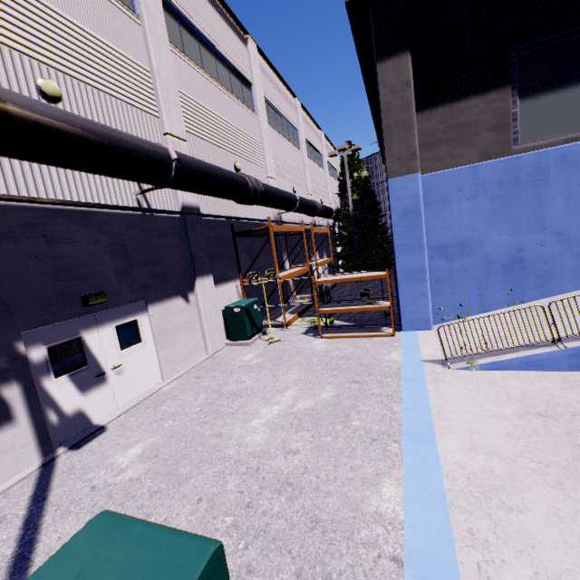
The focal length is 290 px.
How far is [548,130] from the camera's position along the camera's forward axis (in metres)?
8.14

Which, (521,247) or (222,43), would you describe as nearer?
(521,247)

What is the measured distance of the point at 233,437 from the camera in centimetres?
554

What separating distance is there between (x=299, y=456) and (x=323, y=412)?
4.15 ft

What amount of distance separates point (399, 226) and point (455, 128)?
128 inches

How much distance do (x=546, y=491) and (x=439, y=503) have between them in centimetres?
129

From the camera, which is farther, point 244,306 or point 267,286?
point 267,286

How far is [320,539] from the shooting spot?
133 inches

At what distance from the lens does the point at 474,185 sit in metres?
8.87

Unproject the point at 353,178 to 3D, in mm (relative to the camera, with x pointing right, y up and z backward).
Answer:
(5336, 9347, -24219)

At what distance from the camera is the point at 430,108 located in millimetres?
8898

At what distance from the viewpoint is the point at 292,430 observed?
18.0ft

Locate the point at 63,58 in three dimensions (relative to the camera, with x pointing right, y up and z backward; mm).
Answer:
(-5239, 5365, -6719)

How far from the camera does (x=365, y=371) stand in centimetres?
747

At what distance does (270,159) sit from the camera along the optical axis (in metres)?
17.0

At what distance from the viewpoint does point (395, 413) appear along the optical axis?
5.52m

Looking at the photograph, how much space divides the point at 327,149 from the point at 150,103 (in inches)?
1097

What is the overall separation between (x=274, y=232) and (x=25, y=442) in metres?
13.0

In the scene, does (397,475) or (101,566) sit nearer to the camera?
(101,566)

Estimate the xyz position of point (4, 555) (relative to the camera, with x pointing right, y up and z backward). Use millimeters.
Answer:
(-3720, -3460, -3785)

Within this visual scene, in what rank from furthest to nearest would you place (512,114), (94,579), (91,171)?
(512,114) > (91,171) > (94,579)

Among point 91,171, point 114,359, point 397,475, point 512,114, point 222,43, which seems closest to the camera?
point 397,475

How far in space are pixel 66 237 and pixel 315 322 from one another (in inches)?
354
